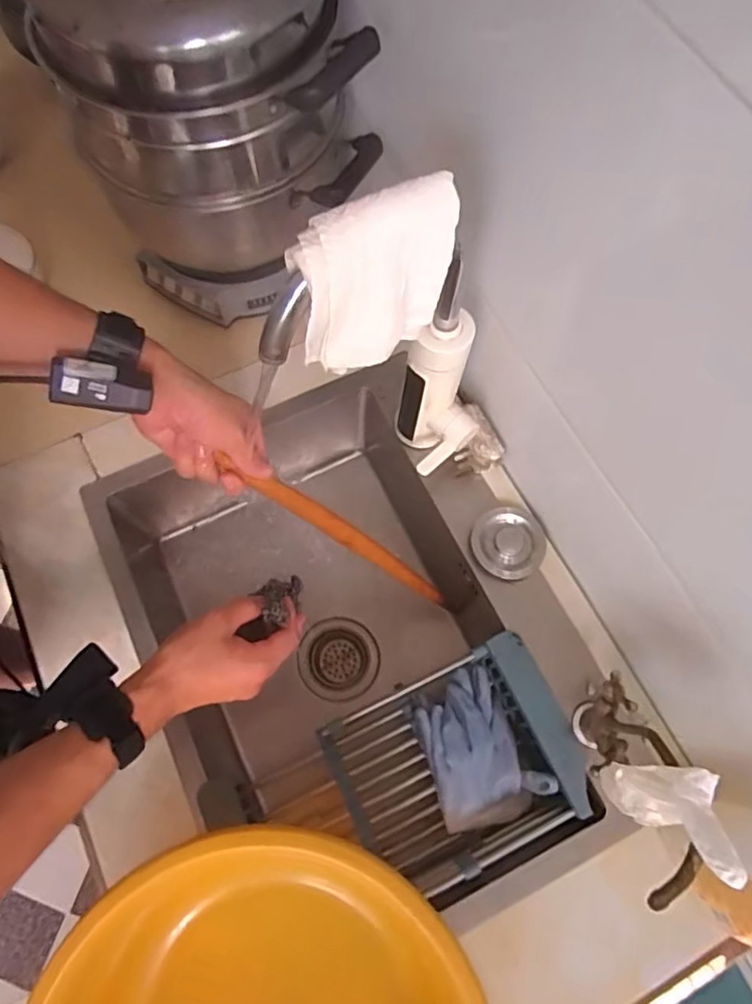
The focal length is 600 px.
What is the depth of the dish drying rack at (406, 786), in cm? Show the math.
Opposite edges: (355, 834), (568, 721)
Physical span ≈ 26.3 cm
Apparent span = sqrt((568 - 355)^2 + (834 - 721)^2) = 241 px
Distance = focal length * physical span / apparent span = 600 * 26.3 / 241 = 65.5 cm
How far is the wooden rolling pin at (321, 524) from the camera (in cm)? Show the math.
Opposite edges: (215, 456), (443, 599)
Physical span ≈ 29.7 cm
Apparent span = sqrt((443 - 215)^2 + (599 - 456)^2) = 269 px
Distance = focal length * physical span / apparent span = 600 * 29.7 / 269 = 66.2 cm
